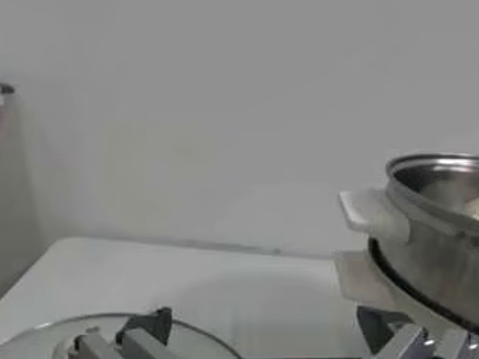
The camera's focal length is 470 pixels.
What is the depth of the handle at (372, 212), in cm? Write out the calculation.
Actual size ~ 5.4 cm
Edges: (340, 206), (405, 218)
Size in the image = sqrt((405 - 340)**2 + (218 - 206)**2) = 66 px
Depth = focal length * actual size / size in the image = 470 * 5.4 / 66 = 38.5 cm
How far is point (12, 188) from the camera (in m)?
0.756
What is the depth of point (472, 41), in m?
0.654
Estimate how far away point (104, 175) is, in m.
0.742
